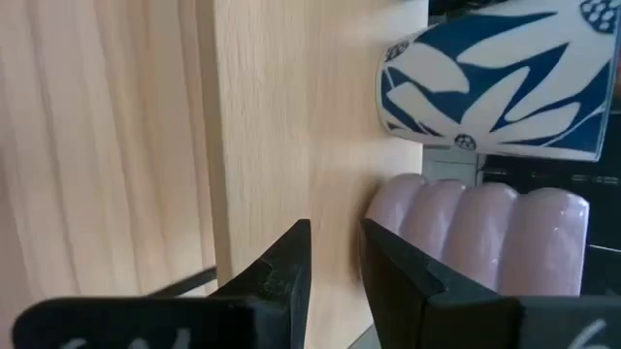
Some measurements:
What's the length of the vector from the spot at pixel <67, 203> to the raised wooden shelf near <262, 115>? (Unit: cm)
around 15.9 cm

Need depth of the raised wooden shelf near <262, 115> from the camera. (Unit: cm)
around 12.9 cm

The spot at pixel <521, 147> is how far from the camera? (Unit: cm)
around 16.0 cm

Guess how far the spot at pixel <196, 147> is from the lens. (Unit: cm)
around 26.6 cm

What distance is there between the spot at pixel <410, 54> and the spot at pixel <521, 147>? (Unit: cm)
around 7.7 cm

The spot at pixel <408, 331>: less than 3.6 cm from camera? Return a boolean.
false

